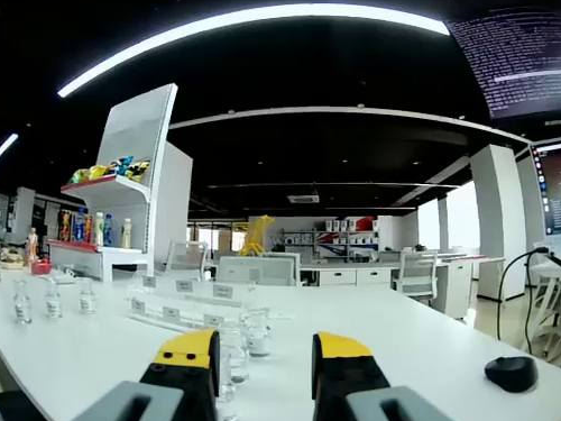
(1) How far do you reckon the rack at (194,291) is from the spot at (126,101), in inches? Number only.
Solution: 71.0
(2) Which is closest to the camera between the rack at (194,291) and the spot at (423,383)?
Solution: spot at (423,383)
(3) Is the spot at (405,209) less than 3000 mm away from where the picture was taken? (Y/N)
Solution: N
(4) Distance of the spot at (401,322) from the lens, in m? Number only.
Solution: 0.517
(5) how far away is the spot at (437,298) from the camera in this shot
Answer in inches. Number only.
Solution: 91.0
